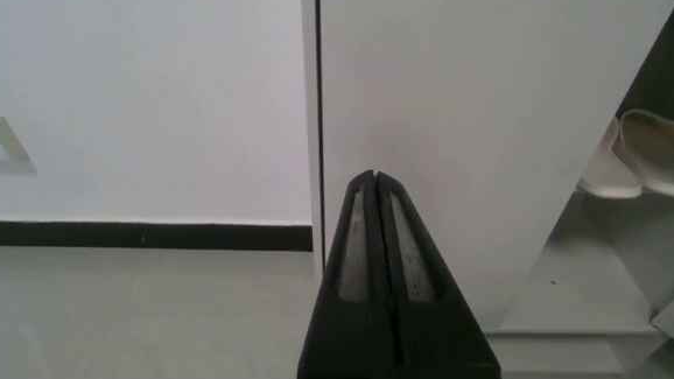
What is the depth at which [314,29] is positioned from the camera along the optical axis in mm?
257

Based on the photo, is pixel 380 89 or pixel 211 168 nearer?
pixel 380 89

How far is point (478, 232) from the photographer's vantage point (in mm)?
390

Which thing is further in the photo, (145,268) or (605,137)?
(145,268)

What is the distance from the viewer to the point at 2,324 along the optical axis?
68.2cm

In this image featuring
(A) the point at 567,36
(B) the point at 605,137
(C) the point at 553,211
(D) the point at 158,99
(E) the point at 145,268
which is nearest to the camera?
(A) the point at 567,36

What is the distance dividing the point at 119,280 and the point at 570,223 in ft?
2.800

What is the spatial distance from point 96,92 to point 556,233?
0.784 meters

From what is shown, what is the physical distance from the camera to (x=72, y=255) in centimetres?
79.3

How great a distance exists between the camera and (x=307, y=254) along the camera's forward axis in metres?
0.791

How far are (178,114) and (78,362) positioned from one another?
1.450 feet

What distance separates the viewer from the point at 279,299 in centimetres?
71.5

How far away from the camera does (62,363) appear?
2.068 ft

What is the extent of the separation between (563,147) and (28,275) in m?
0.935

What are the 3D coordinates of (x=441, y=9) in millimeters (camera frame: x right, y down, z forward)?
(68, -117, 252)

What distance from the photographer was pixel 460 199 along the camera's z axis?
360mm

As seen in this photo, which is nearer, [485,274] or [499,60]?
[499,60]

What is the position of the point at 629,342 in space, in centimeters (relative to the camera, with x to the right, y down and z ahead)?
(45.8, 24.0, 57.9)

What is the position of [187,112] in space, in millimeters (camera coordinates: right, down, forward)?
(-235, -121, 611)

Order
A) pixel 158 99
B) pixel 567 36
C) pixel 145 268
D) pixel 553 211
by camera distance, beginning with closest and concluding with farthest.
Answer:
pixel 567 36
pixel 553 211
pixel 158 99
pixel 145 268

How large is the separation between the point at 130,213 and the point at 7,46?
325 mm

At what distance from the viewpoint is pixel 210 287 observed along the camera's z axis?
0.735m
